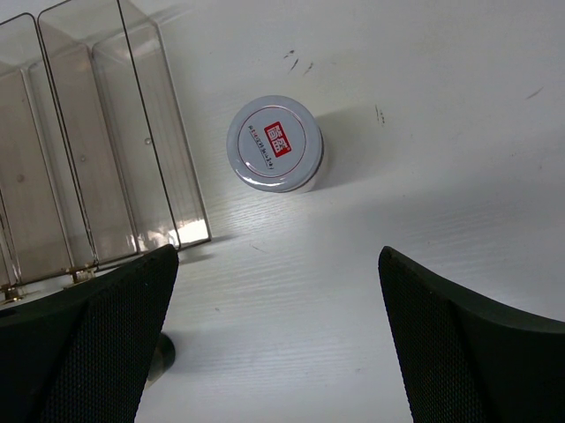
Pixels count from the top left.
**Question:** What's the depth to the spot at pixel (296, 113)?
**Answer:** 215 millimeters or so.

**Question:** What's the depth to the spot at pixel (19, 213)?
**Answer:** 370 millimeters or so.

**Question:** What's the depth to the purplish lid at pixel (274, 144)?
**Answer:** 218 millimeters or so.

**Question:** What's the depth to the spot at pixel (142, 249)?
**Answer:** 344 millimeters or so.

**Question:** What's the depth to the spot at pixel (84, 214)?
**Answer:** 355 millimeters or so.

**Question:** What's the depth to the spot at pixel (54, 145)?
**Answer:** 359 millimeters or so.

